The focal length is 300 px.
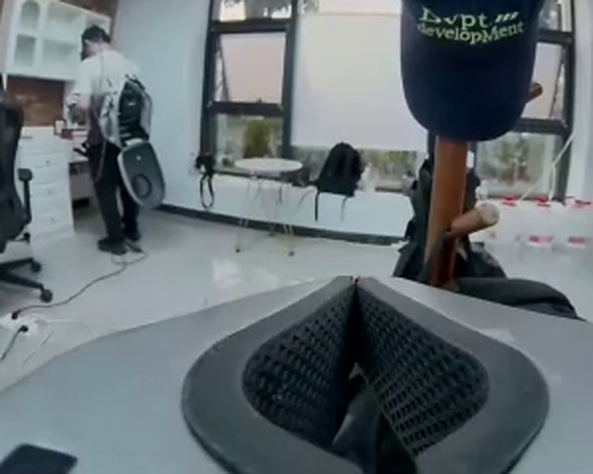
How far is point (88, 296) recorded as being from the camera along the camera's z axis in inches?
63.79

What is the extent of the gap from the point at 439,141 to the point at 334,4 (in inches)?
104.00

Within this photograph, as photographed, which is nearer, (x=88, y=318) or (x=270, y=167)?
(x=88, y=318)

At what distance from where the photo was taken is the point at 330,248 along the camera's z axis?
7.826 ft

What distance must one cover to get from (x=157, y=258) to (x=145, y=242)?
292 mm

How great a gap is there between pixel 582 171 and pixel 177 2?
415.0 centimetres

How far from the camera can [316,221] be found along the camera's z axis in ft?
8.282

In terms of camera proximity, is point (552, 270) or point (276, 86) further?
point (276, 86)

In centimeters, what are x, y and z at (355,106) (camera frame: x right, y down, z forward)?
(49.5, -109.2, 232.9)

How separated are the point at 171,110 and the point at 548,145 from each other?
11.674ft

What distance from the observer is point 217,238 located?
245.9 centimetres

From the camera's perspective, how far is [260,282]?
6.321 feet

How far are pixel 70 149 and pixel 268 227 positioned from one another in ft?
5.836

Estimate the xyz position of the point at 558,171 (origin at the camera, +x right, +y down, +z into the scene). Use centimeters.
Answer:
(232.3, -41.8, 206.1)

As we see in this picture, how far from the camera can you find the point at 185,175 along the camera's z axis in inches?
110.52

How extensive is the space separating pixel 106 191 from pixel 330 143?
1.809m

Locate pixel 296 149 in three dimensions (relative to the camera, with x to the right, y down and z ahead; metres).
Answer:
(-0.011, -0.768, 2.619)

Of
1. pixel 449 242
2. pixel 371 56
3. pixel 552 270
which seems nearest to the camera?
pixel 449 242

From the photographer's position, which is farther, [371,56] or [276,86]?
[276,86]

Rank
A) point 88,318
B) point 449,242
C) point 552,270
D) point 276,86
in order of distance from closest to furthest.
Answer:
point 449,242 < point 88,318 < point 552,270 < point 276,86

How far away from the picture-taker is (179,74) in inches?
99.83

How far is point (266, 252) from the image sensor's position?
2297 millimetres

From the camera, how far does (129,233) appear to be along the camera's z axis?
2.323 metres
